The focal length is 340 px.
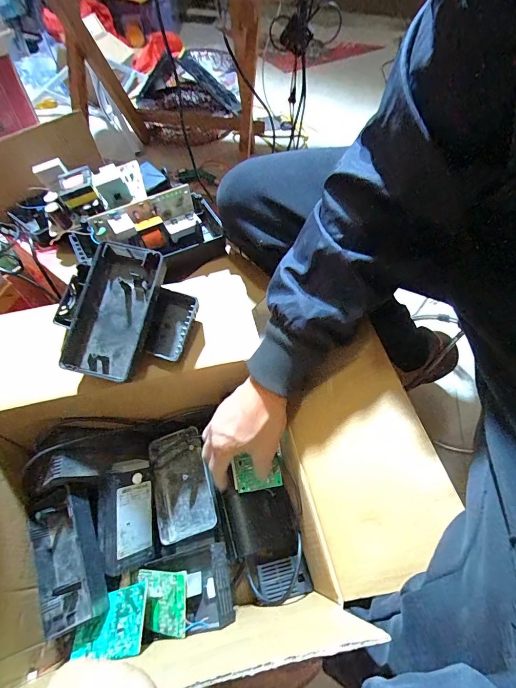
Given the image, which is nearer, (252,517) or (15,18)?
(252,517)

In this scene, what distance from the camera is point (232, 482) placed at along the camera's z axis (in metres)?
0.490

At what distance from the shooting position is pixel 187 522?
0.498 m

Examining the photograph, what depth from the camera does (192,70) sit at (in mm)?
1307

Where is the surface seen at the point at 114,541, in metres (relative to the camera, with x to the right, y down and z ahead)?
(-0.188, 0.259, 0.452)

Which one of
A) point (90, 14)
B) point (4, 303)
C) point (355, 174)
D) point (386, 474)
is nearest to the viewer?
point (355, 174)

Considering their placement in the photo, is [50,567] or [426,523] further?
[50,567]

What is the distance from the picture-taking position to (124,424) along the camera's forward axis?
20.32 inches

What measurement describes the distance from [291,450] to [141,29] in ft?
6.192

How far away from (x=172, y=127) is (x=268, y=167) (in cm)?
91.2

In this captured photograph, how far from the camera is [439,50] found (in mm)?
215

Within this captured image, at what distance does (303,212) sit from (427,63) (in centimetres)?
22.8

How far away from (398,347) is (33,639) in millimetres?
684

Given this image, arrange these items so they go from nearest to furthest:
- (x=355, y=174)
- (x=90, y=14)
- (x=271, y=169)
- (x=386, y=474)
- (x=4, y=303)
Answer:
(x=355, y=174) < (x=386, y=474) < (x=271, y=169) < (x=4, y=303) < (x=90, y=14)

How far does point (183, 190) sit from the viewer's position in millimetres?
543

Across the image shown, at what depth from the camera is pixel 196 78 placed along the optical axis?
51.18 inches

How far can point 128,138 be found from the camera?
1113 millimetres

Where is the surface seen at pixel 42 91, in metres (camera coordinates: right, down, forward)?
(-0.736, -0.862, 1.179)

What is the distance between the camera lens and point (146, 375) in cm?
45.1

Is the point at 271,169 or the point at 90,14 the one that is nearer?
the point at 271,169

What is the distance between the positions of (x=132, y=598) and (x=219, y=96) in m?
1.506

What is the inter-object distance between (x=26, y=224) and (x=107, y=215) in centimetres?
18.4

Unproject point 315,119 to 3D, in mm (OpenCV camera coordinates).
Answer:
(222, -868, 1331)
